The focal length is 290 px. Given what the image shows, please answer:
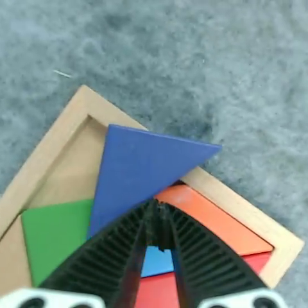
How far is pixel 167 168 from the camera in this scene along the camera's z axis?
118 mm

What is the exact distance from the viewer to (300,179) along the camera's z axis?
13.2 centimetres

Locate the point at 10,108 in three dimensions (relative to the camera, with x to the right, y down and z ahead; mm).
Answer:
(-65, -21, 138)

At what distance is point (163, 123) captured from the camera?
135mm

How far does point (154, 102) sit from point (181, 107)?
1.2cm

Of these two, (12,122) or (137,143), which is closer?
(137,143)

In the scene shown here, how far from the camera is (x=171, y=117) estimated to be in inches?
5.31

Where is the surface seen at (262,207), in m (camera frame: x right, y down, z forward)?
(0.051, 0.025, 0.133)

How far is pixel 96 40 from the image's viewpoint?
0.14m

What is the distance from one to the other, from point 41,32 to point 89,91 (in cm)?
3.7

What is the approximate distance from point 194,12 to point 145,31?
0.03 meters

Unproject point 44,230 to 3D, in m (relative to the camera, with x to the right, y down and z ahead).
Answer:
(-0.046, 0.032, 0.127)

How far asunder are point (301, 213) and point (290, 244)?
17 millimetres

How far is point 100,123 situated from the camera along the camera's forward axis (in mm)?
131

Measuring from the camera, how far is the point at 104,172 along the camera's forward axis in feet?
0.38

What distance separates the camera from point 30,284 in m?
0.13

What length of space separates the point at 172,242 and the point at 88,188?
0.156 feet

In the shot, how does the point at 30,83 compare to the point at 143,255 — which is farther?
the point at 30,83

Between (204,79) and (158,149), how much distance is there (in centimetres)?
4.3

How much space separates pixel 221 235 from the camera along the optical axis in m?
0.12
